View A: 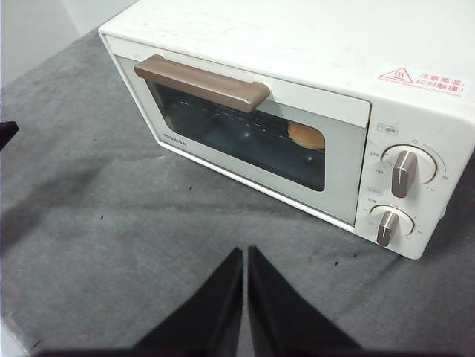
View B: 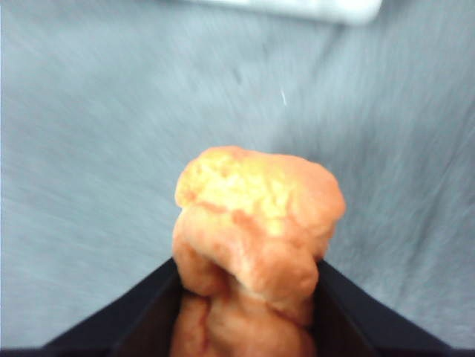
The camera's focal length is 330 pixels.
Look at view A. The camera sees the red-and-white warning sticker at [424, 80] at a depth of 9 in.
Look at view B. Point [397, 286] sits 7 in from the camera.
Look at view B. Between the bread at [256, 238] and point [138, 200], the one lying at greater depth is point [138, 200].
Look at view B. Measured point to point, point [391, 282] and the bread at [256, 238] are 5 in apart.
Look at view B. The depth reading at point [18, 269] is 8 in.
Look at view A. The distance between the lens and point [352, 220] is 13 in.
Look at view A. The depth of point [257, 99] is 10 in.
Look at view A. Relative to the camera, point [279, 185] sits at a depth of 15 in.
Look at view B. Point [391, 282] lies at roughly 7 in from the camera.
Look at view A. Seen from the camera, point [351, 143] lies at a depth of 10 in.
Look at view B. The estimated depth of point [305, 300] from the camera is 4 in.
